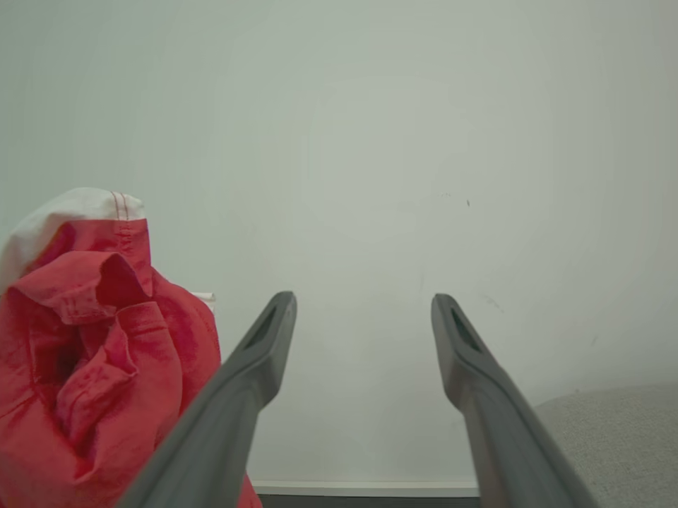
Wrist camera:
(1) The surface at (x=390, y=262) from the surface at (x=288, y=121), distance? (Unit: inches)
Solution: Estimated: 11.1 inches.
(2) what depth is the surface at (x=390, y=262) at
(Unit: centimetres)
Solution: Estimated at 57.5 centimetres.
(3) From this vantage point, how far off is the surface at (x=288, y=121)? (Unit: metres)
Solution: That's 0.576 metres.
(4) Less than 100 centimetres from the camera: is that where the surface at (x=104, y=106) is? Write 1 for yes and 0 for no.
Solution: 1
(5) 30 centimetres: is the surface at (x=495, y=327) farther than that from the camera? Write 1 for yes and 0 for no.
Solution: 1
